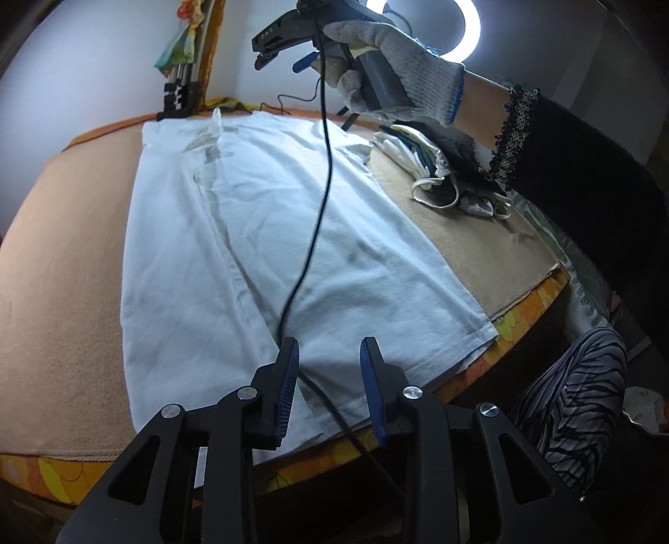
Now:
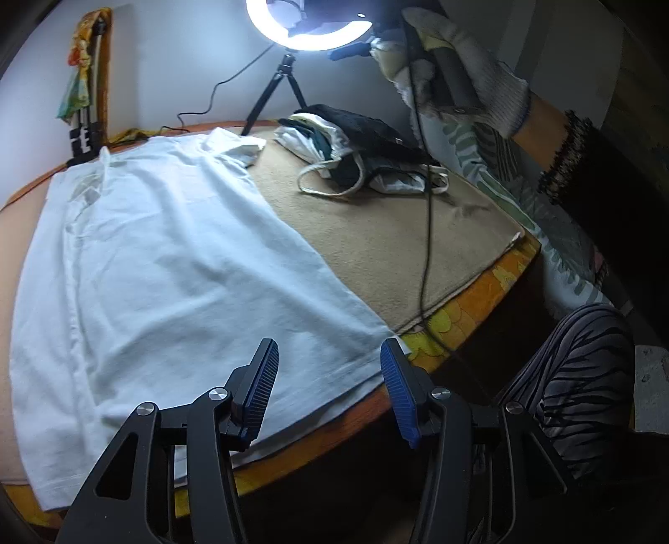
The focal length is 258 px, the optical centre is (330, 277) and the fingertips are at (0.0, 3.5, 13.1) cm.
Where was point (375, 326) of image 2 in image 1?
[479, 313]
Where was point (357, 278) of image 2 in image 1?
[463, 278]
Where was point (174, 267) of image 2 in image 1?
[338, 241]
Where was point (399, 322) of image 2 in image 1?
[489, 313]
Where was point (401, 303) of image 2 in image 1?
[489, 301]
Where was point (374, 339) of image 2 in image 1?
[480, 321]
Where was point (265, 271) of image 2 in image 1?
[412, 260]
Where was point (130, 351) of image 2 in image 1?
[316, 308]
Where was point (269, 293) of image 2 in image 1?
[420, 277]
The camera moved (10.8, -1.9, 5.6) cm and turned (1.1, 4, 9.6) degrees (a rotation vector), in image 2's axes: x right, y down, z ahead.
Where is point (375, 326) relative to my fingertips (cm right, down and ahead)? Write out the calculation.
Same point in image 1: (479, 313)
Lens distortion: too large to triangulate
Depth by eye: about 18.3 cm
Right of the camera = (x - centre x) * depth / focal length = (375 - 330) * 18.3 / 258 = 3.2 cm
Down from the camera = (y - centre y) * depth / focal length = (326 - 277) * 18.3 / 258 = 3.5 cm
Offset = (right, down, depth) - fingertips = (3.2, 3.5, 18.3) - (0.0, 3.5, 13.1) = (3.2, 0.0, 5.2) cm
If I closed now, would that point be between the fingertips? no
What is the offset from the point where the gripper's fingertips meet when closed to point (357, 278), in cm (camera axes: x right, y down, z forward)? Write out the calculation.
Same point in image 1: (463, 278)
Lens distortion: too large to triangulate
Depth by eye: about 22.1 cm
Right of the camera = (x - centre x) * depth / focal length = (357 - 330) * 22.1 / 258 = 2.3 cm
Down from the camera = (y - centre y) * depth / focal length = (278 - 277) * 22.1 / 258 = 0.1 cm
Offset = (right, down, depth) - fingertips = (2.3, 0.1, 22.1) - (0.0, 3.5, 13.1) = (2.3, -3.4, 9.0) cm
If I closed now, would that point be between the fingertips? no
